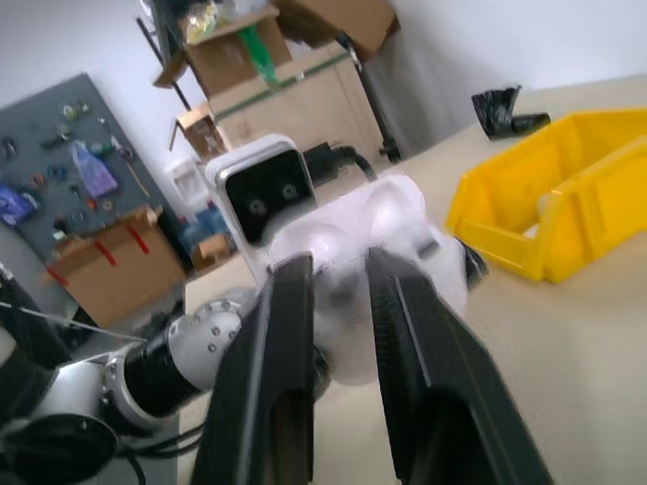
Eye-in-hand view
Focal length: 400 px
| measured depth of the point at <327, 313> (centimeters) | 10.4 |
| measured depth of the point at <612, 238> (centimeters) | 31.9 |
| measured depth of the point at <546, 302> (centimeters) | 30.3 |
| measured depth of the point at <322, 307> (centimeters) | 10.3 |
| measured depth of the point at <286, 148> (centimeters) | 20.0 |
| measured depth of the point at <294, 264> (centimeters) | 8.8 |
